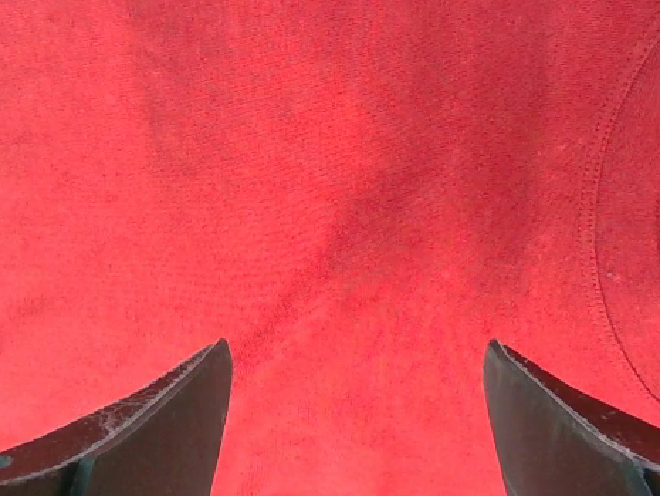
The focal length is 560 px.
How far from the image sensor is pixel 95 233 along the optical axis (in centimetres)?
21.3

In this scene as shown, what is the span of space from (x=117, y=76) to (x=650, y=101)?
0.571ft

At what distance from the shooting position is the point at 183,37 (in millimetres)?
187

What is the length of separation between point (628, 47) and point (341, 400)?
158mm

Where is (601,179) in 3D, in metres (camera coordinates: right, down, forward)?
(0.089, -0.022, 0.179)

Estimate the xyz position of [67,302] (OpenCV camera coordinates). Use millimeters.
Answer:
(-104, 22, 225)

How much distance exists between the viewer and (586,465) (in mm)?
77

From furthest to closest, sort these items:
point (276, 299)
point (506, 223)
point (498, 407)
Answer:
point (276, 299) > point (506, 223) > point (498, 407)

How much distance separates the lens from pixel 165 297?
217 millimetres

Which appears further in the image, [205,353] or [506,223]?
[506,223]

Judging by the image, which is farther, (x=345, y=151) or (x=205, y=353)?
(x=345, y=151)

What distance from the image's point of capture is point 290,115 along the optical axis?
0.620ft

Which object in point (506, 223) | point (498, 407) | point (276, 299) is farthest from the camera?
point (276, 299)

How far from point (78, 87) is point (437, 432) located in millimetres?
183

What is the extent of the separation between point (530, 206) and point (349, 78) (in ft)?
0.240

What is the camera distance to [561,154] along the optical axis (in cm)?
17.8

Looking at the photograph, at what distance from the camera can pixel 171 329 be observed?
221mm

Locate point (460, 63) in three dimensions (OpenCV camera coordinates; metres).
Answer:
(0.041, -0.058, 0.176)

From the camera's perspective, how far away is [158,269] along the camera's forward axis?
0.214m

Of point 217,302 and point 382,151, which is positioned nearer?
point 382,151

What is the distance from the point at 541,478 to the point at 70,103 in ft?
0.619

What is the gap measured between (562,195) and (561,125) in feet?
0.074

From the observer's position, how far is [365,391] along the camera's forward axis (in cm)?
21.6
